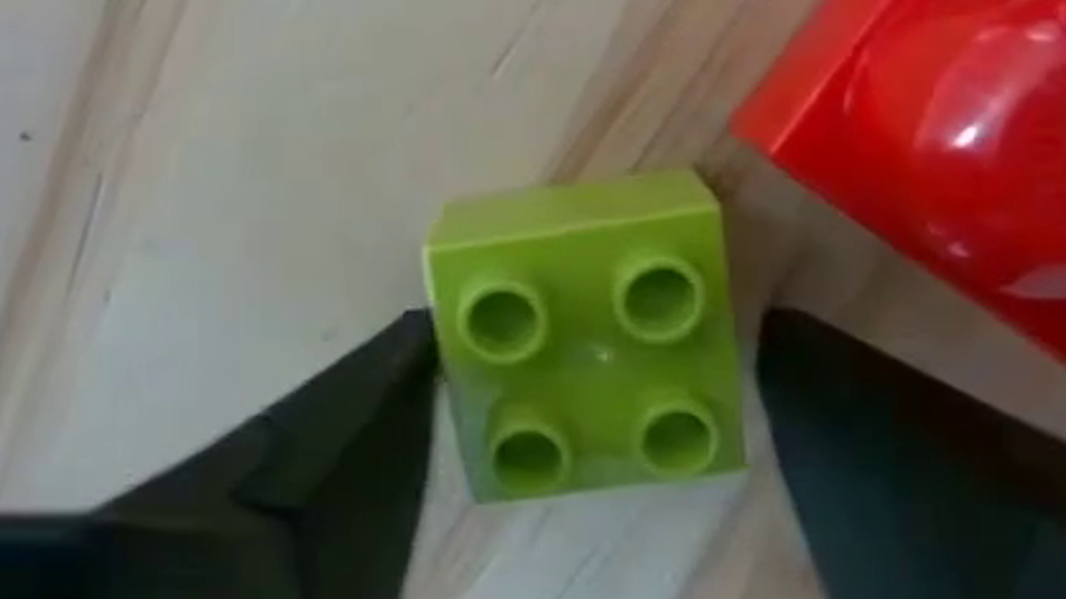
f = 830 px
(1) What width must the gripper clear to close on the small lime-green studded plastic brick at <572, 268>? Answer in a sentence.
Solution: The real width of the small lime-green studded plastic brick at <572, 268> is roughly 0.031 meters.
